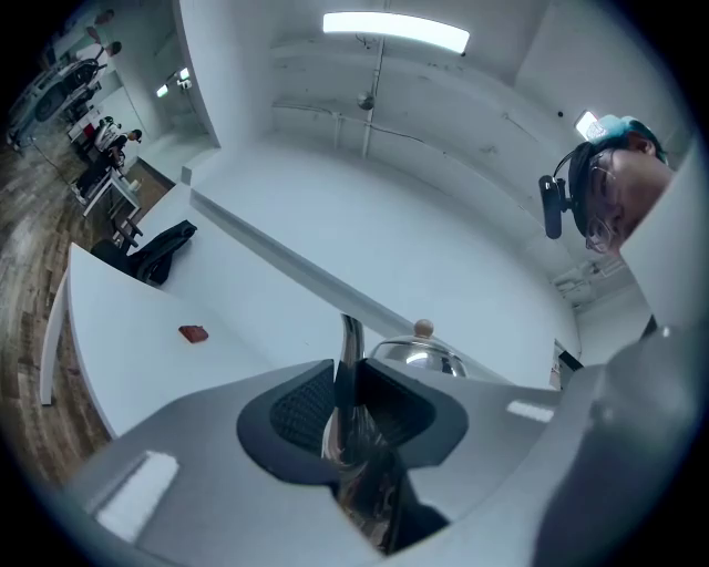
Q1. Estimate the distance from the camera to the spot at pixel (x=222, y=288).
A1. about 121 centimetres

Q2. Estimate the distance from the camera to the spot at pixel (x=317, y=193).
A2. about 149 centimetres

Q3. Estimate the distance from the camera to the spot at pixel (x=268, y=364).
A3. about 90 centimetres

